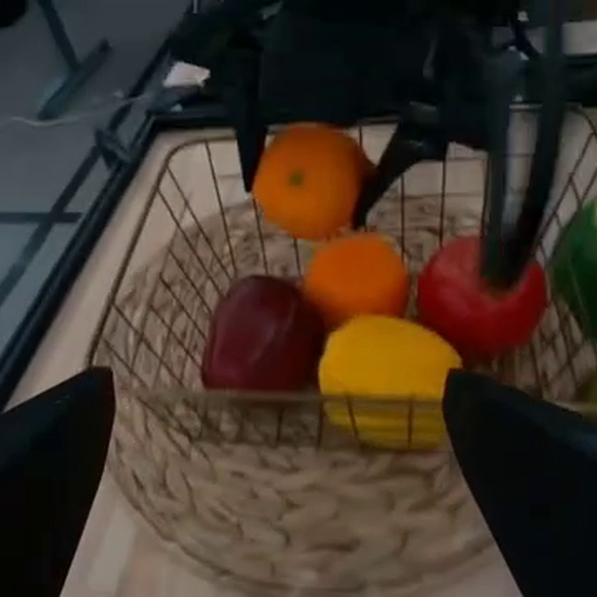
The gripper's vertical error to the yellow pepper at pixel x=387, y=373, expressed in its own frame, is 8.9 cm down.
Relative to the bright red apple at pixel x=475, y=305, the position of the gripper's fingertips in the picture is lower.
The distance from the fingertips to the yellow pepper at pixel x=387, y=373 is 21.6 cm.
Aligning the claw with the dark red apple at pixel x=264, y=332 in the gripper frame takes 0.4 cm right and 8.2 cm down.
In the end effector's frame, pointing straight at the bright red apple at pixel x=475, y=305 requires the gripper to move down.
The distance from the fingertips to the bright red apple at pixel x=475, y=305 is 26.1 cm.
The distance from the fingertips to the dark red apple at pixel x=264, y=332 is 24.1 cm.
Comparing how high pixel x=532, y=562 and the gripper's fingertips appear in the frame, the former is lower.
